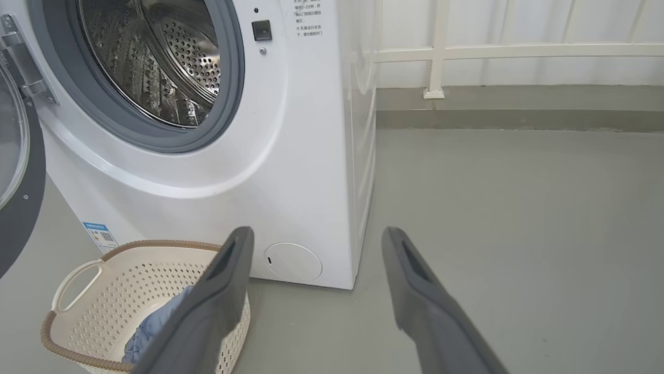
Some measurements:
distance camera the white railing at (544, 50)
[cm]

About 105.4 centimetres.

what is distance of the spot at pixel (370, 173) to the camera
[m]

About 0.782 metres.

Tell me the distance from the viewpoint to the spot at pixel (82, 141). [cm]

About 53.0 centimetres.

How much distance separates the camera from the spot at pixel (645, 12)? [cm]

About 95.5 centimetres.

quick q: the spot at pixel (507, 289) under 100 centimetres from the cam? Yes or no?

Yes.

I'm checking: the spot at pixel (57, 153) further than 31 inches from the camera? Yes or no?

No.

